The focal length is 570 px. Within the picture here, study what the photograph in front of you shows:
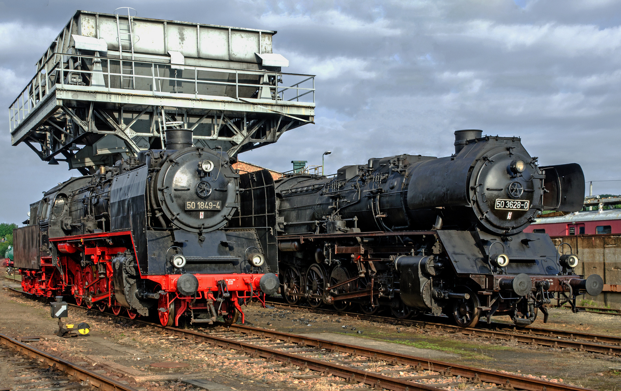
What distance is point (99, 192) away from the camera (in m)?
14.6

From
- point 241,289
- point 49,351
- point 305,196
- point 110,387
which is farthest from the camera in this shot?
point 305,196

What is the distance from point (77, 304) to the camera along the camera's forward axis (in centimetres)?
1619

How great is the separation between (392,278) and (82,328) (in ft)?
21.5

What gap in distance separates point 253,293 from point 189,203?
2.26 metres

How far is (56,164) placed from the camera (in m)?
25.0

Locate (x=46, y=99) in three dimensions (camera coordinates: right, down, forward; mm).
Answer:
(-9260, -3388, 19859)

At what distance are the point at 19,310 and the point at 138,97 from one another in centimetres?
807

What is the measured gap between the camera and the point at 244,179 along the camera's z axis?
13.8 m

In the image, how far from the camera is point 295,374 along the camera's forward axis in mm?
7609

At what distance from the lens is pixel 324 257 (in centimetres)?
1536

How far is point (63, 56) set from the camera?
2158cm

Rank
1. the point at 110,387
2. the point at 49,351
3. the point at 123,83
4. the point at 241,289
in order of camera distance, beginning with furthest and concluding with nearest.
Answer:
the point at 123,83 > the point at 241,289 > the point at 49,351 > the point at 110,387

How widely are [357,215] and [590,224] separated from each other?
11926 millimetres

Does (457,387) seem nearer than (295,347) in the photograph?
Yes

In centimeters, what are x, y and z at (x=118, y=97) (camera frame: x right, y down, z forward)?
(-673, -345, 1983)

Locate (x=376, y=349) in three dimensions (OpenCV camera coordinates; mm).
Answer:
(1030, 2402, 8820)

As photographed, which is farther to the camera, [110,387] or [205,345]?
[205,345]

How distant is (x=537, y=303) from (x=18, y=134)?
72.0 ft

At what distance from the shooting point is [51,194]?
706 inches

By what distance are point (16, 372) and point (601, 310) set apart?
14.0 meters

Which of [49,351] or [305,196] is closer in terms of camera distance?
[49,351]

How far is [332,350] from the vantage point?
9.19 meters
